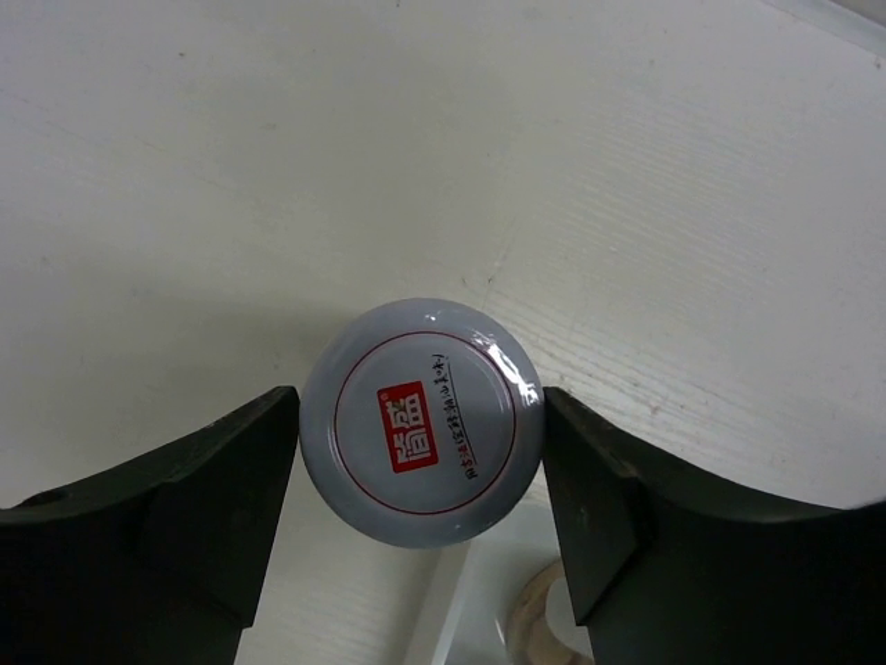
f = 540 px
The depth of the white-lidded jar at <420, 424> is 5.2 inches.
A grasp on the white-lidded jar at <420, 424> requires a jaw opening of about 2.3 inches.
The z-distance from the camera to the table at <582, 165> is 9.4 inches.
